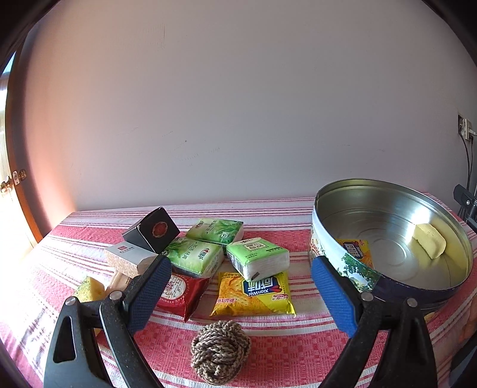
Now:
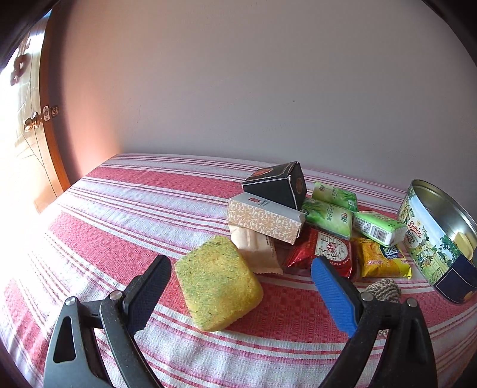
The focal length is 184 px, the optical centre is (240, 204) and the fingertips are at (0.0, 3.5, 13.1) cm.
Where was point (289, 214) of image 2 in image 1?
[136, 258]
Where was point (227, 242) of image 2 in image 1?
[88, 281]
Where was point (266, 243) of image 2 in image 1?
[125, 283]
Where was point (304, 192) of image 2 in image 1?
[173, 233]
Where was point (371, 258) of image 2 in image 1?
[221, 296]
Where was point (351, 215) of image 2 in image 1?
[218, 248]
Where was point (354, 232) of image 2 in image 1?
[228, 265]
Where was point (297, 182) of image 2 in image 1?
[155, 227]
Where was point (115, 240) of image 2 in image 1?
[57, 282]
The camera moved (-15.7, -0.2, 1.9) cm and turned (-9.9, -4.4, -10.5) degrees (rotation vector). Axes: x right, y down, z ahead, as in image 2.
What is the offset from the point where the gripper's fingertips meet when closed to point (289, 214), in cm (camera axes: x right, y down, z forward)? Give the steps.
Same point in image 1: (136, 258)
Lens distortion: too large to triangulate
Estimated depth ≈ 17.4 cm
Right of the camera ≈ 4.8 cm
Down from the camera ≈ 0.9 cm
From the fingertips = (right, down, depth) − fingertips = (4.8, 0.9, 17.4) − (0.0, 3.5, 13.1) = (4.8, -2.6, 4.3) cm
Between the fingers? no
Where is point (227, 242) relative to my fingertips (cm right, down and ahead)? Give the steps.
Same point in image 1: (88, 281)
Lens distortion: too large to triangulate
Estimated depth ≈ 14.2 cm
Right of the camera = (x − centre x) × depth / focal length = (227 − 240) × 14.2 / 184 = -1.0 cm
Down from the camera = (y − centre y) × depth / focal length = (242 − 204) × 14.2 / 184 = 2.9 cm
From the fingertips = (right, down, depth) − fingertips = (-1.0, 2.9, 14.2) − (0.0, 3.5, 13.1) = (-1.0, -0.6, 1.1) cm
Between the fingers? maybe
